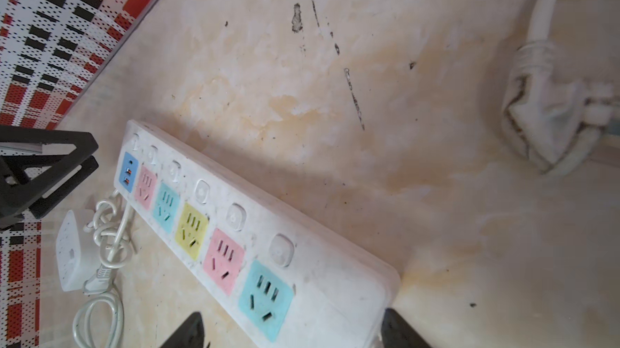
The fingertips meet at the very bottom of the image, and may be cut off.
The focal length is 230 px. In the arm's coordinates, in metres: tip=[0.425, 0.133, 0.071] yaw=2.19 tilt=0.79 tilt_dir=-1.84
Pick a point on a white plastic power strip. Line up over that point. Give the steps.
White plastic power strip: pixel (305, 290)
Going straight down, the gripper lands at: (327, 303)
Error right in the image ≈ -0.014 m
Error up in the image ≈ 0.005 m
Image right, in the arm's axes = (cos(yaw), sin(yaw)) = (cos(2.19), sin(2.19)) = (-0.580, 0.814)
Image up, in the arm's axes = (-sin(yaw), cos(yaw)) = (-0.814, -0.580)
Move = error right × image right + error up × image up = -0.014 × (-0.580, 0.814) + 0.005 × (-0.814, -0.580) = (0.004, -0.014) m
Target = tip + move = (0.425, 0.133) + (0.004, -0.014) = (0.429, 0.119) m
Distance to move = √(0.004² + (-0.014)²) = 0.015 m
Lined up before moving (within 0.02 m)? 0.015 < 0.02, so yes
